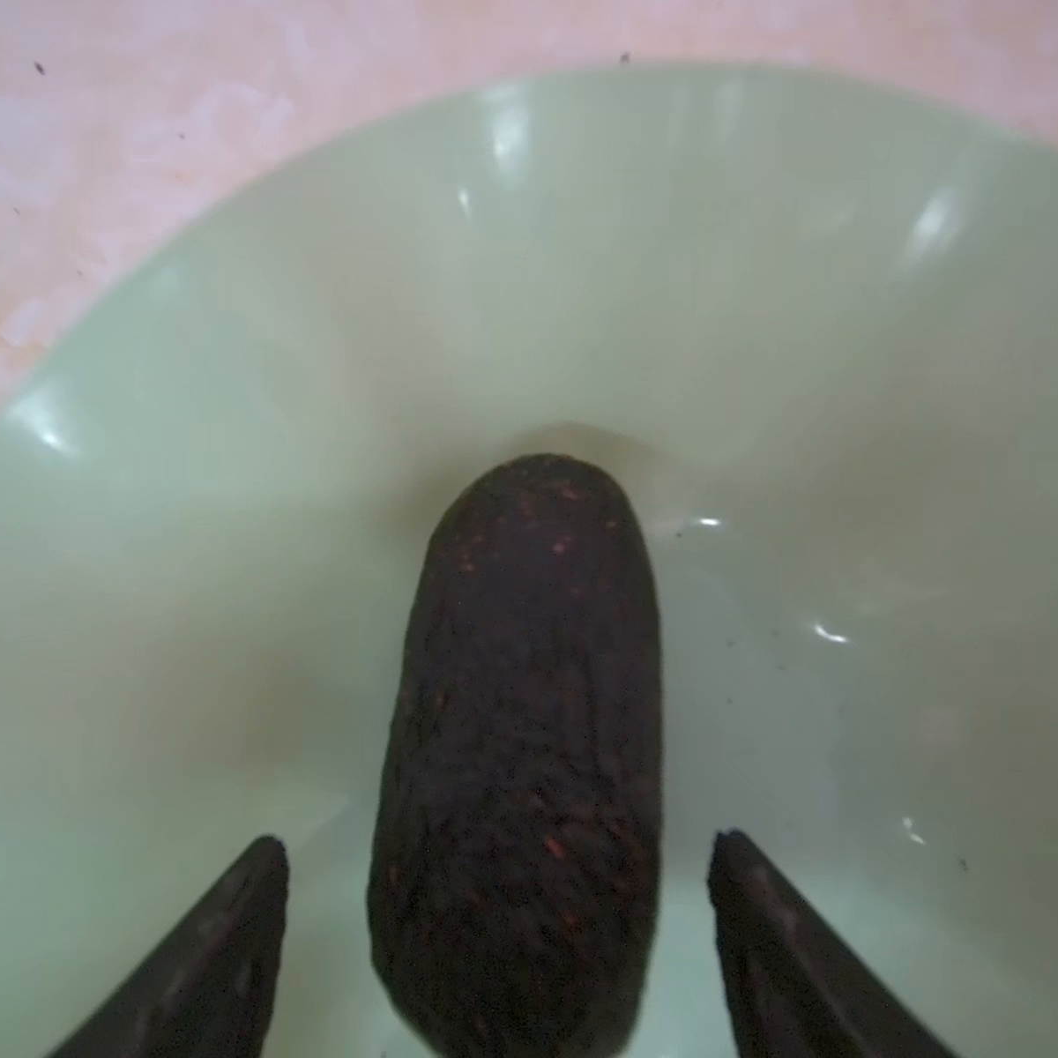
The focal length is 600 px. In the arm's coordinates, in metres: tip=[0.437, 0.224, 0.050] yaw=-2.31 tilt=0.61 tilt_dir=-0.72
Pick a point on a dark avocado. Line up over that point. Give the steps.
Dark avocado: at (518, 761)
Spot straight below the gripper: (487, 867)
Gap right in the picture ≈ 0.005 m
Gap up in the picture ≈ 0.017 m
Picture right, in the arm's axes = (cos(yaw), sin(yaw)) = (cos(-2.31), sin(-2.31)) = (-0.674, -0.739)
Picture up, in the arm's axes = (-sin(yaw), cos(yaw)) = (0.739, -0.674)
Move = gap right × picture right + gap up × picture up = 0.005 × (-0.674, -0.739) + 0.017 × (0.739, -0.674) = (0.009, -0.015) m
New position = tip + move = (0.437, 0.224) + (0.009, -0.015) = (0.446, 0.209) m
Distance to move = √(0.009² + (-0.015)²) = 0.017 m
Lined up already (within 0.02 m)? 0.017 < 0.02, so yes
